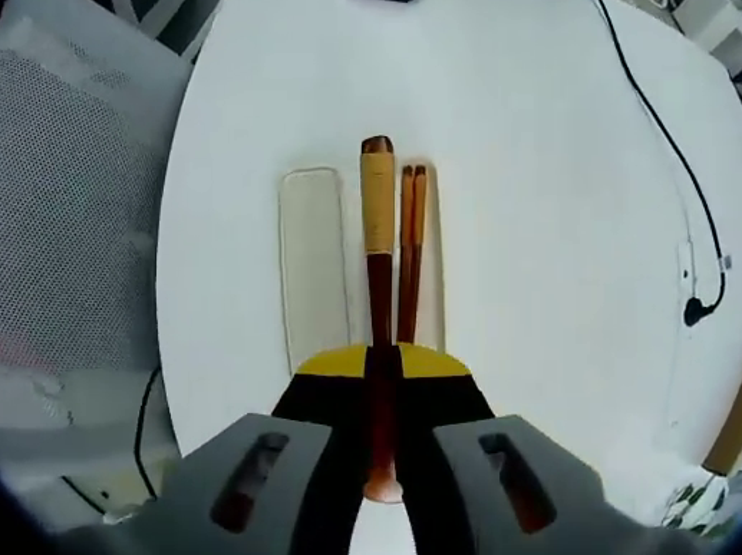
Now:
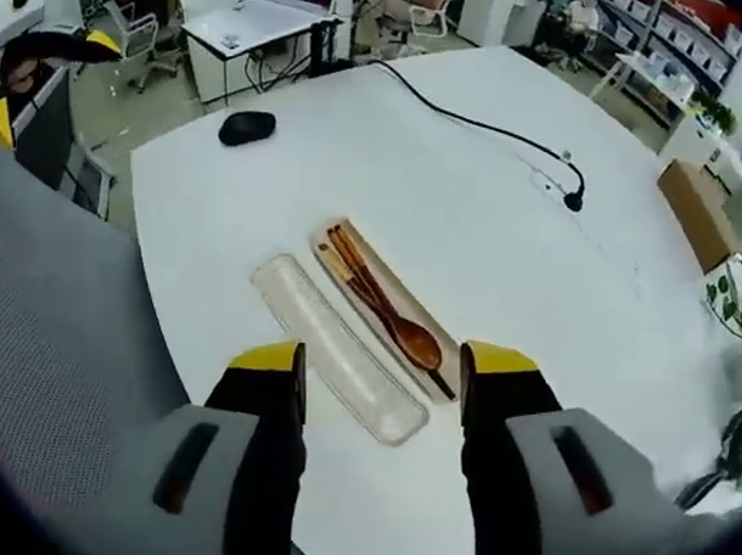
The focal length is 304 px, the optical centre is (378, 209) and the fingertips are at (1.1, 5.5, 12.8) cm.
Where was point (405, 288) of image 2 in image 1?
[441, 313]
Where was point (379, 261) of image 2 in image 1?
[439, 251]
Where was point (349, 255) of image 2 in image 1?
[409, 221]
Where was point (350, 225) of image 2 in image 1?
[435, 178]
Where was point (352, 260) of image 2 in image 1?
[409, 229]
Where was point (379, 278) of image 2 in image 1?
[426, 277]
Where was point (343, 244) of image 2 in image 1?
[412, 200]
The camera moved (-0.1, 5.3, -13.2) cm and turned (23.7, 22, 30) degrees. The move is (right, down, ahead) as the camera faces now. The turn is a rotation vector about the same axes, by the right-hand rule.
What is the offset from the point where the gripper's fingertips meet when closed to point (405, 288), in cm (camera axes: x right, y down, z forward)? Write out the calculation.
In image 1: (441, 313)
Lens distortion: small
Corrected for the turn = (441, 313) rotated by (-23.7, -22, -30) degrees = (417, 445)
Disparity in y = 445 − 288 = 157 px
Pixels from centre = 445 − 209 = 236 px
Depth = (focal length × move down − pixels from centre × move ahead) / disparity = (304 × 5.3 − 236 × (-13.2)) / 157 = (1611.2 − (-3115.2)) / 157 = 4726.4 / 157 = 30.1 cm
Right of the camera ≈ 2.8 cm
Down from the camera ≈ 8.1 cm
From the fingertips = (right, down, depth) − fingertips = (2.8, 8.1, 30.1) − (1.1, 5.5, 12.8) = (1.7, 2.6, 17.3) cm
If I closed now, would that point be between the fingertips? no
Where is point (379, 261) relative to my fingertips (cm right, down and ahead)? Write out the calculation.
In image 1: (439, 251)
Lens distortion: small
Corrected for the turn = (439, 251) rotated by (-23.7, -22, -30) degrees = (375, 377)
Disparity in y = 377 − 261 = 116 px
Pixels from centre = 377 − 209 = 168 px
Depth = (focal length × move down − pixels from centre × move ahead) / disparity = (304 × 5.3 − 168 × (-13.2)) / 116 = (1611.2 − (-2217.6)) / 116 = 3828.8 / 116 = 33.0 cm
Right of the camera = (x − centre x) × depth / focal length = (379 − 378) × 33.0 / 304 = 0.1 cm
Down from the camera = (y − centre y) × depth / focal length = (261 − 209) × 33.0 / 304 = 5.6 cm
From the fingertips = (right, down, depth) − fingertips = (0.1, 5.6, 33.0) − (1.1, 5.5, 12.8) = (-1.0, 0.1, 20.2) cm
If I closed now, would that point be between the fingertips? no
